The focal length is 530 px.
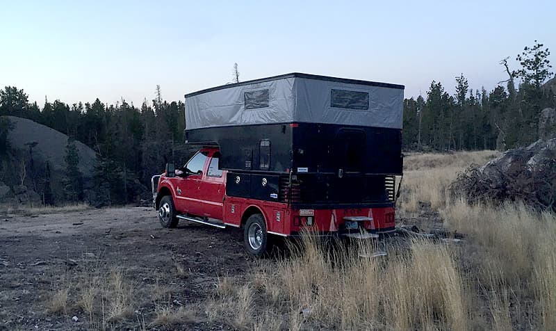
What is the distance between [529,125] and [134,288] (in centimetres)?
2915

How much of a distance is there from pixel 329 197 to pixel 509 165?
9073 millimetres

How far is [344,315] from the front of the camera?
18.7 feet

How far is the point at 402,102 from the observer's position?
10234 millimetres

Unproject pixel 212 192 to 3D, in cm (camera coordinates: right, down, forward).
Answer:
(-140, 57, 1123)

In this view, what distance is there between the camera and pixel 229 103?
1048cm

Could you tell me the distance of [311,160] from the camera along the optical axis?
29.1 feet

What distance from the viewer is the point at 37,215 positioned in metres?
17.5

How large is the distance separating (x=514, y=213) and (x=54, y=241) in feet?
32.4

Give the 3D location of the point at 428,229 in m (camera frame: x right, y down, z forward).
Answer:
(3.63, 1.53, 12.68)

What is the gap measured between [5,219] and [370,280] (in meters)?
13.7

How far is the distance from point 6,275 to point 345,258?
4962 mm

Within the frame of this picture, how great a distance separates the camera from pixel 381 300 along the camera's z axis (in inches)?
241

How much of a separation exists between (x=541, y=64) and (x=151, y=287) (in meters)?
28.6

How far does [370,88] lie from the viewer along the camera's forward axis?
9836mm

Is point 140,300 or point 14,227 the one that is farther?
point 14,227

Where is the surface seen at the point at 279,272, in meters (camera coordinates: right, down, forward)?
(0.03, 1.56, 7.70)

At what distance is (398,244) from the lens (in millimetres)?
9859

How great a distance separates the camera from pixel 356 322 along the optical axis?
5621 mm

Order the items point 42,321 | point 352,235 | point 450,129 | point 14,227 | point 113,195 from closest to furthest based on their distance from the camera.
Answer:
point 42,321 < point 352,235 < point 14,227 < point 113,195 < point 450,129

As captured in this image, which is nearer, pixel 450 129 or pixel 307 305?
pixel 307 305

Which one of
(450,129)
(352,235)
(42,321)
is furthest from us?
(450,129)

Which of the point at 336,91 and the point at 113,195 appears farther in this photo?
the point at 113,195
